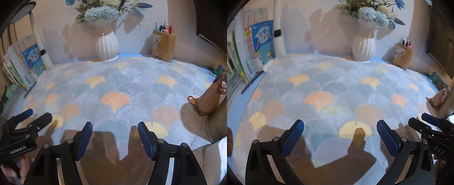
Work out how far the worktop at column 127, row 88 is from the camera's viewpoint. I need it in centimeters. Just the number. 18.7
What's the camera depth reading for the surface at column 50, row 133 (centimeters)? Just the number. 13.5
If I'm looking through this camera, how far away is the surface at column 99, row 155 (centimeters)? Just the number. 10.7
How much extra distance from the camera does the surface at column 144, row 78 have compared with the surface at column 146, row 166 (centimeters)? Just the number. 11.6
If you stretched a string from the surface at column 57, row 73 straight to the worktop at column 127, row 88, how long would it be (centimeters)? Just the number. 30.5
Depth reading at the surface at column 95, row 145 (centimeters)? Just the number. 11.7
